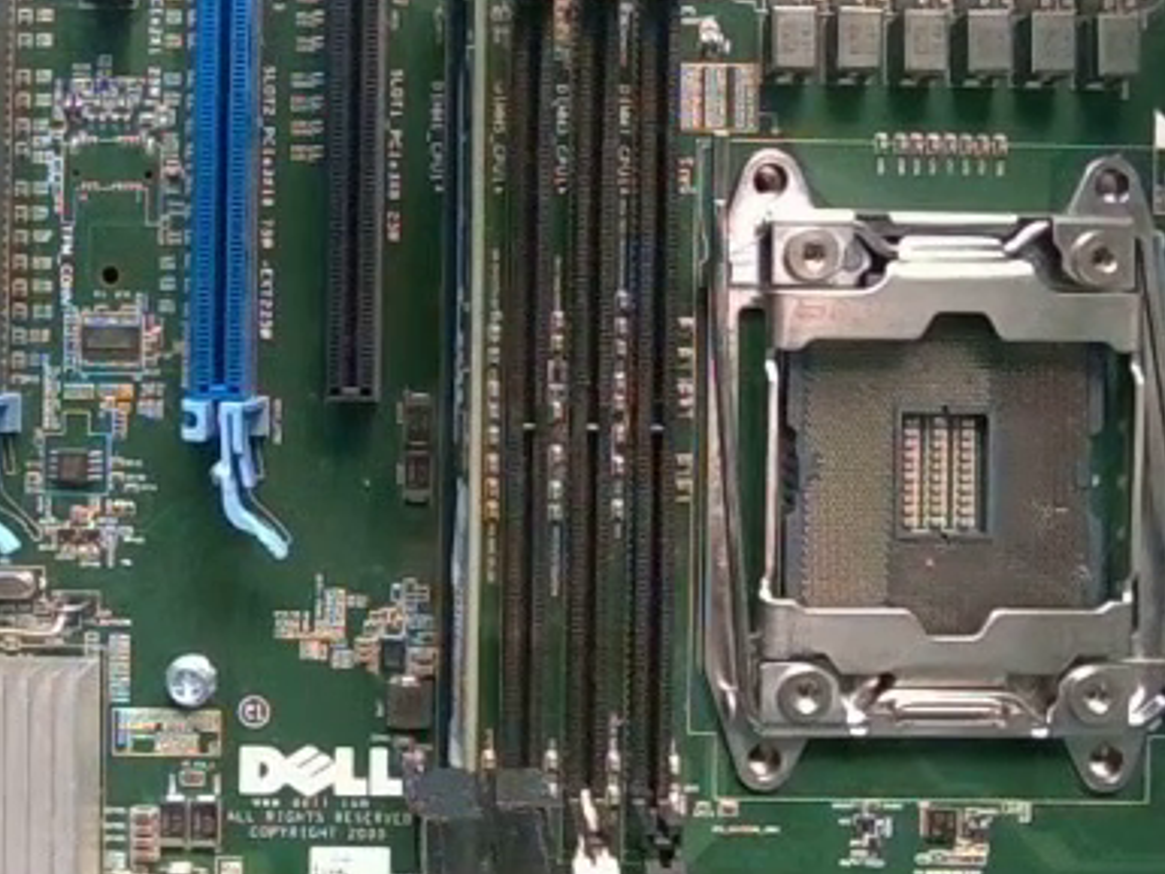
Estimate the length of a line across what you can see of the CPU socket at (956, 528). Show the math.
True size: about 8.4 cm
Edge pixels: (955, 738), (959, 215)
Size in the image = sqrt((959 - 955)^2 + (738 - 215)^2) = 523 px
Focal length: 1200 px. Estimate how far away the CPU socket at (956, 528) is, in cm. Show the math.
Distance = focal length * true size / size in the image = 1200 * 8.4 / 523 = 19.3 cm
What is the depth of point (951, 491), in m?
0.193
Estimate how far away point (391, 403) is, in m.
0.195
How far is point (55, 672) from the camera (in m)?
0.189
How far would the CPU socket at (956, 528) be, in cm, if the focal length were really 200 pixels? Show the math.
Distance = focal length * true size / size in the image = 200 * 8.4 / 523 = 3.2 cm
